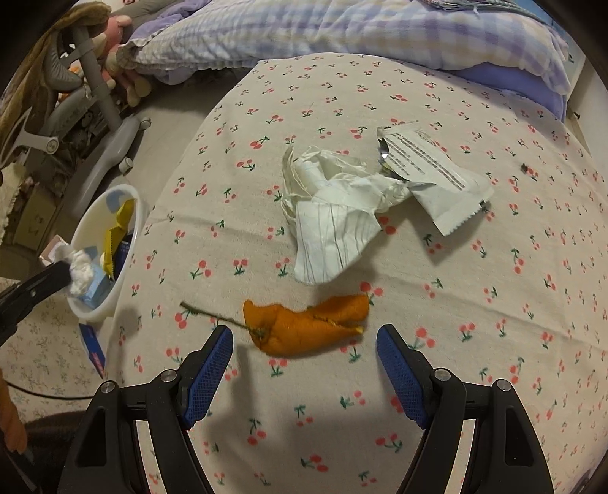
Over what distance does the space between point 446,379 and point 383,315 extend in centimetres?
6.2

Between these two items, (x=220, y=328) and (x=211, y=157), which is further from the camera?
(x=211, y=157)

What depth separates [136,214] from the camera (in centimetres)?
20.9

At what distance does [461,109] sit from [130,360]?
1.322ft

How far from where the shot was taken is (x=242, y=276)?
5.78 inches

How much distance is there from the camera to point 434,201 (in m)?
0.115

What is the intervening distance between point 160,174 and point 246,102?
0.635 metres

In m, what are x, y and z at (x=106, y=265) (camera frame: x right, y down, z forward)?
(-0.250, -0.002, 0.215)

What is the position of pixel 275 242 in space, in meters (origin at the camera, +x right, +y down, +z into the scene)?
(-0.020, -0.016, 0.150)

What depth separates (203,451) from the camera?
0.370 ft

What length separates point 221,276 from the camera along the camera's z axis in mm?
149

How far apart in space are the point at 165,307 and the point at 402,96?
29.5cm

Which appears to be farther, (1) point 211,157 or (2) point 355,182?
(1) point 211,157

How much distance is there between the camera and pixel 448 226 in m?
0.112

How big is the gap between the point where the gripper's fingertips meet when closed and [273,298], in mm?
29

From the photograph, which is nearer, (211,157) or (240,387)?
(240,387)

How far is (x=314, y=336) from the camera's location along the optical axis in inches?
4.57

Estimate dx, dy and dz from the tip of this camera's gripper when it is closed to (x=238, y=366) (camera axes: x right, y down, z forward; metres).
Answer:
(-0.042, 0.024, 0.000)

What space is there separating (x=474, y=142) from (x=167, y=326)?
304 mm

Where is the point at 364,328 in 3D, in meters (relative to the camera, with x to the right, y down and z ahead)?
(0.033, 0.034, 0.126)

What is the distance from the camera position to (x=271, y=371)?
12.6cm

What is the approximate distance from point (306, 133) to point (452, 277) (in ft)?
0.524

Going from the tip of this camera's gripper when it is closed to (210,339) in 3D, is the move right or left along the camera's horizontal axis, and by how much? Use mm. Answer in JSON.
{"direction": "left", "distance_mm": 45}

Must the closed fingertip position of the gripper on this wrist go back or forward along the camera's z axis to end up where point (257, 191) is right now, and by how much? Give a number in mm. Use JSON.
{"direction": "forward", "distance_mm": 36}

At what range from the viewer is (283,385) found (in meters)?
0.123
